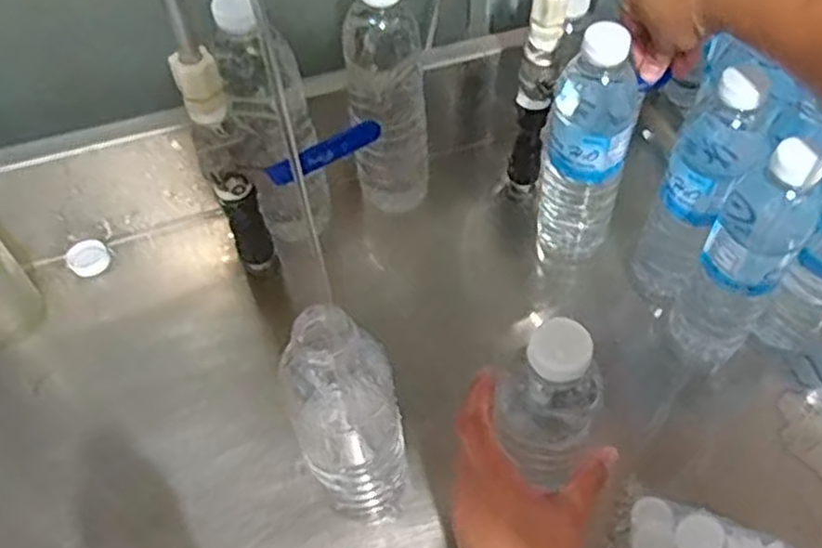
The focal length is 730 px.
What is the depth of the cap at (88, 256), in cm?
61.3
